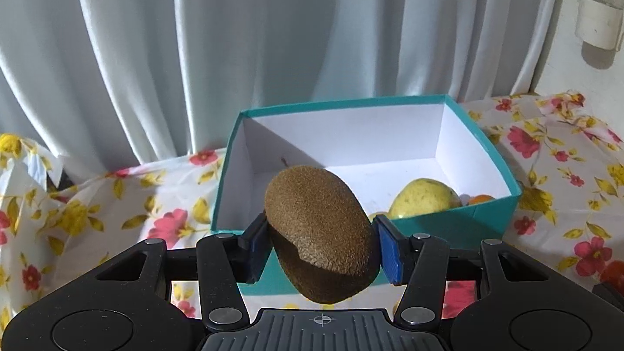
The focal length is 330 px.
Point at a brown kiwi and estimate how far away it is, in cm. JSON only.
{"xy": [320, 234], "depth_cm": 11.7}
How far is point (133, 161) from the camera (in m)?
0.485
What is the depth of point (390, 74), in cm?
54.3
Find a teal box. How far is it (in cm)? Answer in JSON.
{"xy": [451, 225], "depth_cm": 26.8}
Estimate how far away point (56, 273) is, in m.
0.312
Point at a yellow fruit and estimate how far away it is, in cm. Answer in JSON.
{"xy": [425, 199], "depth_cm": 27.3}
